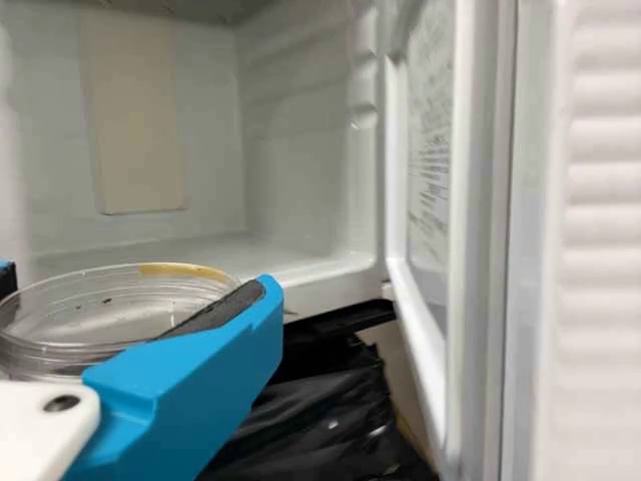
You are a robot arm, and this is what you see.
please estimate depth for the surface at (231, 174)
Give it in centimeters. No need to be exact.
It's 58 cm away.

